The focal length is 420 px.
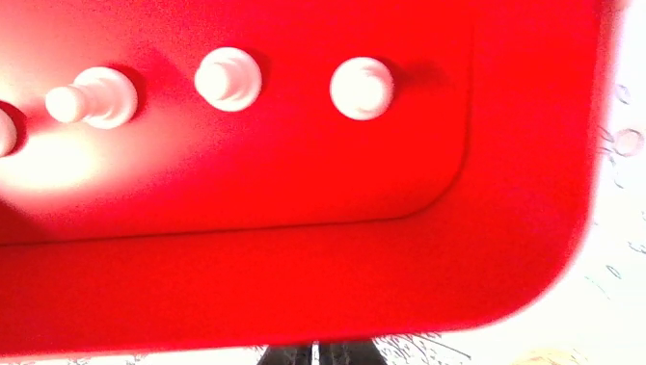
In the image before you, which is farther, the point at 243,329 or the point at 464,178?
the point at 464,178

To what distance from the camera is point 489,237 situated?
0.087 metres

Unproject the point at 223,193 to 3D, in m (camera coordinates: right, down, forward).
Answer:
(-0.028, 0.003, 0.118)

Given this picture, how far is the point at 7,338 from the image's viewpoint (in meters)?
0.072

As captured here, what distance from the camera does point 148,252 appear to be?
0.355 feet

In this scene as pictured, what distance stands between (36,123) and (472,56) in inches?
4.66

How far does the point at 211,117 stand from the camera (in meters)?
0.112

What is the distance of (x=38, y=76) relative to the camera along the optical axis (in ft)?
0.352

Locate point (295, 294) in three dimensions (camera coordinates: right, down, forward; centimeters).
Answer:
(-0.5, 2.2, 8.2)

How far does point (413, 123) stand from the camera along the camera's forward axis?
11.5 cm

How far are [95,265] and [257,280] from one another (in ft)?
0.147

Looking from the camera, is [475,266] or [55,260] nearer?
[475,266]

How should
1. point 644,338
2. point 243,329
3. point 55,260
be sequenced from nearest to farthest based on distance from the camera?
point 243,329
point 55,260
point 644,338

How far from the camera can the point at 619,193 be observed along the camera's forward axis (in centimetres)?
12.7

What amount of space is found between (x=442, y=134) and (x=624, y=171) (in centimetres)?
5.9

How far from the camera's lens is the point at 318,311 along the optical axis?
75 mm

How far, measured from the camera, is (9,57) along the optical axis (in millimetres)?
106

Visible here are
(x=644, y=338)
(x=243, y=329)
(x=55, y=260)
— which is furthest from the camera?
(x=644, y=338)

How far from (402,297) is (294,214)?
0.164 ft

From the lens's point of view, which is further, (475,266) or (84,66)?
(84,66)

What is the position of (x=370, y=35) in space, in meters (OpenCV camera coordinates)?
(0.012, -0.038, 0.108)

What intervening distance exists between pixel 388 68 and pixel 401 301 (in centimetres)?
6.2

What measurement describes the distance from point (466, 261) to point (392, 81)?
51 mm
